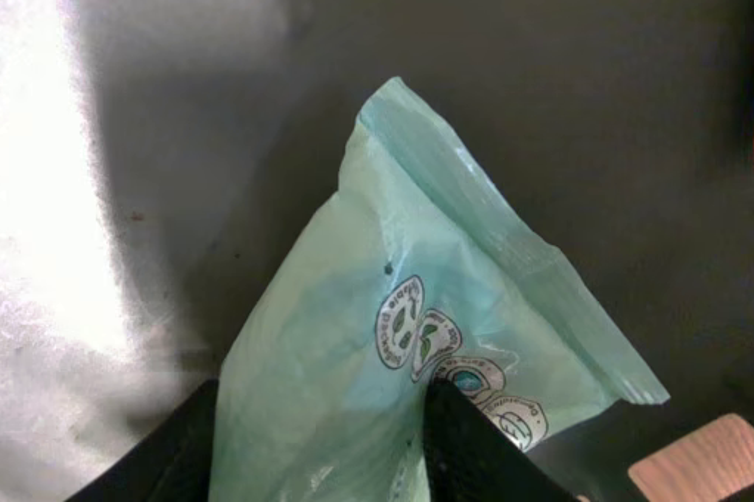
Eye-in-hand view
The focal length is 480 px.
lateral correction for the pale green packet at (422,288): Right.
